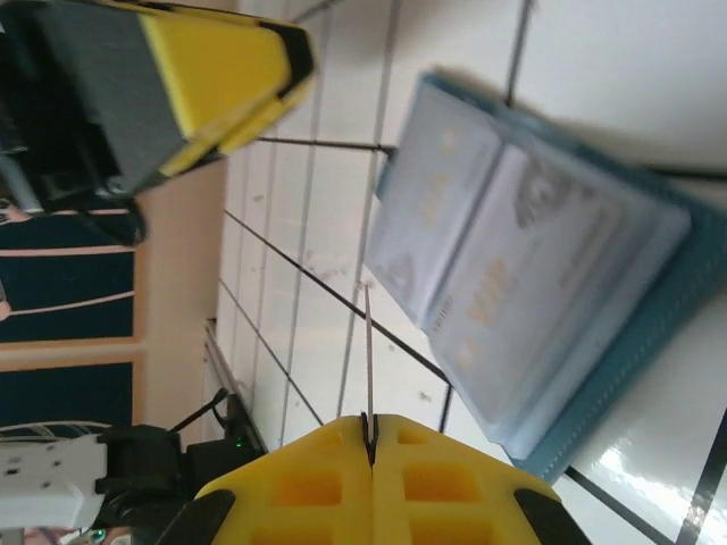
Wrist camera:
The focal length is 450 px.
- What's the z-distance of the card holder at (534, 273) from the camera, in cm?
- 15.0 cm
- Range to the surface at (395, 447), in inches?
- 3.0 in
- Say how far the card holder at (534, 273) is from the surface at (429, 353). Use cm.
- 8.5 cm
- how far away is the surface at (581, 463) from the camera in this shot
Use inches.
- 5.8 in
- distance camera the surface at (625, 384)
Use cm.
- 12.7 cm
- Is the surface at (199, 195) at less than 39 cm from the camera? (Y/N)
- N
